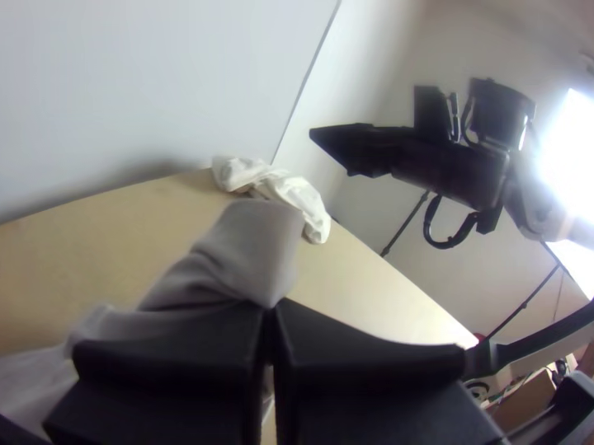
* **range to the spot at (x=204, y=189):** 57.1 cm
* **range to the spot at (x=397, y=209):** 176.6 cm
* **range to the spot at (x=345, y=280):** 52.5 cm
